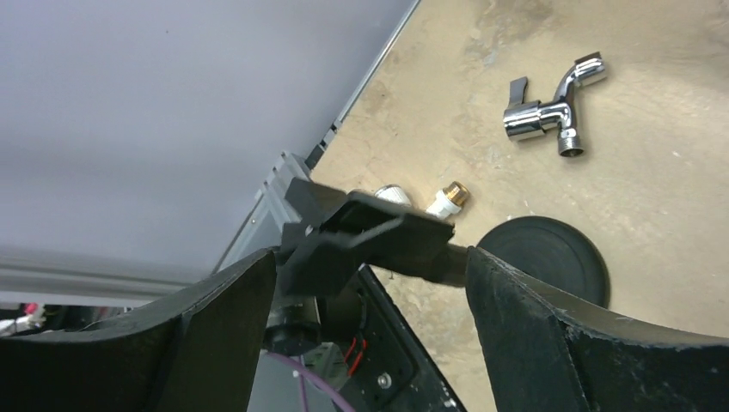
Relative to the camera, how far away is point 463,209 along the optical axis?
36.1 centimetres

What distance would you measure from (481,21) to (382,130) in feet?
0.536

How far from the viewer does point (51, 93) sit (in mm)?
411

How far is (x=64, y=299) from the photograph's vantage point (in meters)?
0.509

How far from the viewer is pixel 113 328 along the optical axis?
0.230ft

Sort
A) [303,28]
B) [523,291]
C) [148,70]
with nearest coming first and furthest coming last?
[523,291]
[148,70]
[303,28]

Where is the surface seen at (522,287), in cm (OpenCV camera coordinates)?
(4.1, 2.1, 10.1)

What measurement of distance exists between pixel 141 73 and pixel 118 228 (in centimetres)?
24.1

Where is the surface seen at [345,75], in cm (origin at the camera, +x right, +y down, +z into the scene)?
(-4.0, -20.4, 55.7)

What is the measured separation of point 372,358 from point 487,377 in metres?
0.122

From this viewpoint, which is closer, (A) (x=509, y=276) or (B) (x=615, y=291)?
(A) (x=509, y=276)

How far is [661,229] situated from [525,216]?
89mm

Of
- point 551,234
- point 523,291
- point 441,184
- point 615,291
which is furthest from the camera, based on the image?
point 441,184

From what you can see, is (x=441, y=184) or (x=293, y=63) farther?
(x=293, y=63)

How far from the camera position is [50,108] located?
0.420 meters

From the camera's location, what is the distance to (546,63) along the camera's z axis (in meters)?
0.336

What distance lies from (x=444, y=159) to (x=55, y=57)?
0.430 m

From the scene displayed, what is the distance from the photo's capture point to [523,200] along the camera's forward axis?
321 mm

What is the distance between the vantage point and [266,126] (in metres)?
0.557

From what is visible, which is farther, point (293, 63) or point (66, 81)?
point (293, 63)

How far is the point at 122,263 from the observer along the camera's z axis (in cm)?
58.4

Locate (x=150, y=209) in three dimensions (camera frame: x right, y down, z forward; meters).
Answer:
(-0.330, -0.002, 0.554)

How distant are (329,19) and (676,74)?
1.300ft
